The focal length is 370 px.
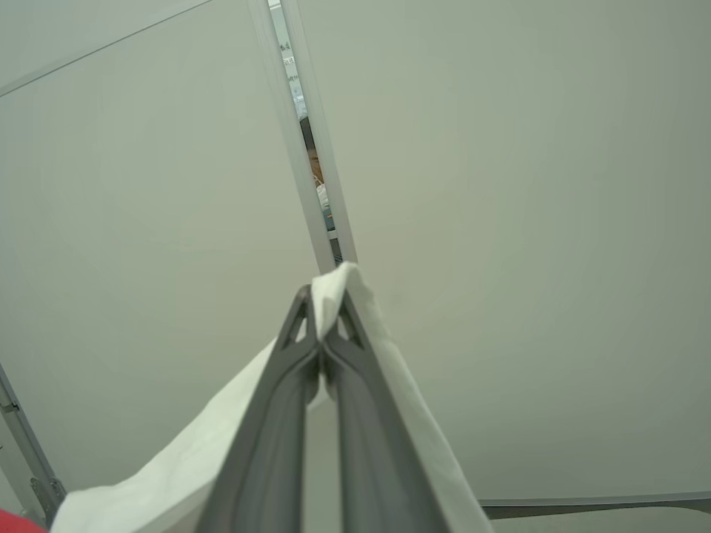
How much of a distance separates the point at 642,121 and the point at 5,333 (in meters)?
1.525

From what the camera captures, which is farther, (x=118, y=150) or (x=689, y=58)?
(x=118, y=150)

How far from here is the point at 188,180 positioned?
0.771m

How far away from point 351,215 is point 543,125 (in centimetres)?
38.2

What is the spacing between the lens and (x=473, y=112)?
27.56 inches

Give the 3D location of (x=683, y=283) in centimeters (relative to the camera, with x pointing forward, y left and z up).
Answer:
(72.6, -60.2, -3.2)

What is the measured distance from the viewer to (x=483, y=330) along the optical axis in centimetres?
78.6

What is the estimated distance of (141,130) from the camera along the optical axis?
0.753 m

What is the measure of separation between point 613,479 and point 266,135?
40.80 inches

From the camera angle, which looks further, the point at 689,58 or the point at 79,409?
the point at 79,409

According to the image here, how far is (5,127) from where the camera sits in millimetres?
766

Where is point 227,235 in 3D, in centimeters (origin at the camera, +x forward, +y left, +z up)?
(79.0, 28.7, 6.8)

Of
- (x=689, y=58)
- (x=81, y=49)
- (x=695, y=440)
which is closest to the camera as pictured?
(x=689, y=58)

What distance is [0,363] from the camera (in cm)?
88.6

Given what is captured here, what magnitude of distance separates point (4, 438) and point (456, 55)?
149.8 centimetres

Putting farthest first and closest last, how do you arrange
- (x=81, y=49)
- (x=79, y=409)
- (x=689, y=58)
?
(x=79, y=409), (x=81, y=49), (x=689, y=58)

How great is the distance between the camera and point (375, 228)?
2.509 feet

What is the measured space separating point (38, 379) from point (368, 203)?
1003mm

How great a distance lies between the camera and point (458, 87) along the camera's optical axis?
69.3 centimetres

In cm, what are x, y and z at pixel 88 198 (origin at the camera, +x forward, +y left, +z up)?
(79.1, 63.4, 16.2)

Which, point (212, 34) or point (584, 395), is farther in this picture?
point (584, 395)

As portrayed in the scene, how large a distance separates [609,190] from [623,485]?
2.064 feet

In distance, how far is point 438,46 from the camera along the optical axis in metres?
0.681
